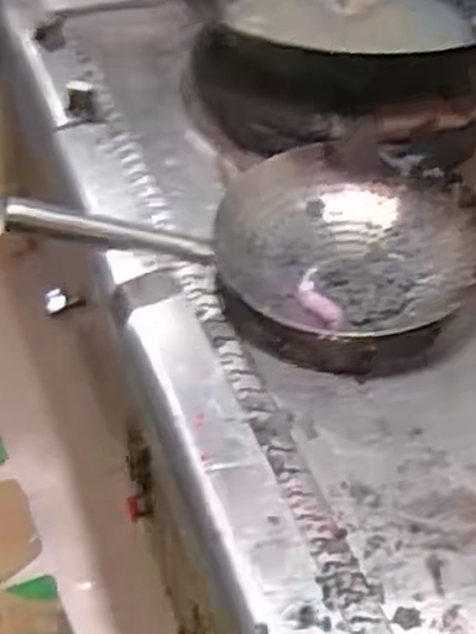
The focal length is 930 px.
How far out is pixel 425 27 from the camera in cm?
122.3

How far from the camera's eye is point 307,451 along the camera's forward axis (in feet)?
2.98

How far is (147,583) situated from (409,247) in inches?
33.31

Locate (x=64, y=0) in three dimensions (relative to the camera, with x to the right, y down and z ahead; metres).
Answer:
(-0.260, -0.475, 1.366)

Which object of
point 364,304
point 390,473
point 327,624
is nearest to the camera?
point 327,624

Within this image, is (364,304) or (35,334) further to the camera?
(35,334)

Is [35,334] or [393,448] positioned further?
[35,334]

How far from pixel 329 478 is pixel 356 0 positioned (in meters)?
0.69

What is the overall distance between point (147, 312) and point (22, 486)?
34.02 inches

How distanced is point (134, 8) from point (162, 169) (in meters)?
0.33

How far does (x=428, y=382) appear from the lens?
3.128 ft

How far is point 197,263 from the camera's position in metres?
1.00

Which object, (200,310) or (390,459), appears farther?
(200,310)

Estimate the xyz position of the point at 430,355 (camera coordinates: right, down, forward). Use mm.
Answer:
(205, 40, 986)

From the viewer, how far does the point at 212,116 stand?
125.1 centimetres

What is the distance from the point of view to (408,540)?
836 millimetres

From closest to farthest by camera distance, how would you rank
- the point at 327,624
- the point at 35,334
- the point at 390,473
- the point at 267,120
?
1. the point at 327,624
2. the point at 390,473
3. the point at 267,120
4. the point at 35,334

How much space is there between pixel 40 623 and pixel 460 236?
101.7 cm

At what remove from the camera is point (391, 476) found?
88.5 cm

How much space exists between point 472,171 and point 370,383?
1.457 feet

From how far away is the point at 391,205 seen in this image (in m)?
1.06

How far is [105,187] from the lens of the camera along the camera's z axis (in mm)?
1193

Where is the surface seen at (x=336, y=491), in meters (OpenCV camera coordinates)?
(0.092, 0.160, 0.875)
